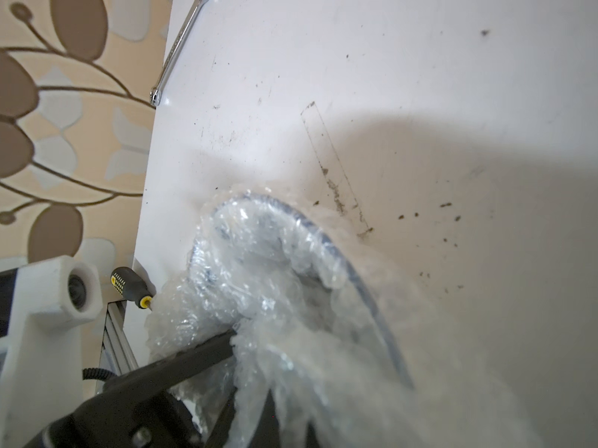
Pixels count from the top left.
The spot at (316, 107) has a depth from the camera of 147 millimeters.
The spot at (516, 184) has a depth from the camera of 89 millimeters.
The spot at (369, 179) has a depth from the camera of 124 millimeters.
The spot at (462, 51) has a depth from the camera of 101 millimeters.
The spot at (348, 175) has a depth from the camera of 131 millimeters.
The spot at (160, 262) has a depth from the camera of 295 millimeters.
